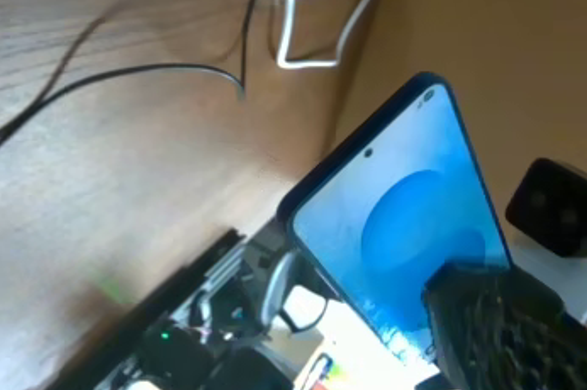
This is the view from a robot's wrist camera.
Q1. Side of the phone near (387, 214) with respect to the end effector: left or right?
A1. right

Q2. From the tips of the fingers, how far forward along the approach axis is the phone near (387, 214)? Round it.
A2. 0.10 m

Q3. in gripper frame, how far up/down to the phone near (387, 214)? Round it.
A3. down: 0.05 m

